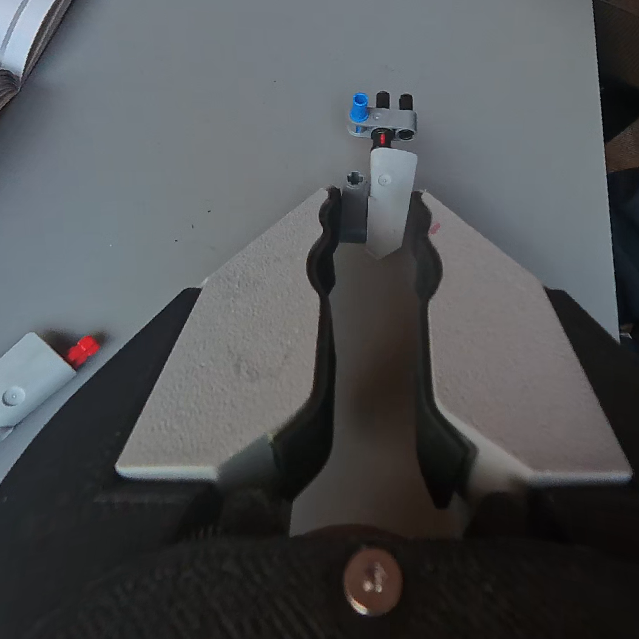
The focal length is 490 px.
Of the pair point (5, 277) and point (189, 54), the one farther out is point (189, 54).
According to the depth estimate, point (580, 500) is 6.2 cm from the camera.
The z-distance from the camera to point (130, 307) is 14.6 cm.
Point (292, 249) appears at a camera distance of 10.6 cm.
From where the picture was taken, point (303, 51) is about 18.1 cm away.
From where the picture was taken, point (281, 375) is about 8.1 cm away.
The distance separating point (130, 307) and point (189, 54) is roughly 9.2 cm.
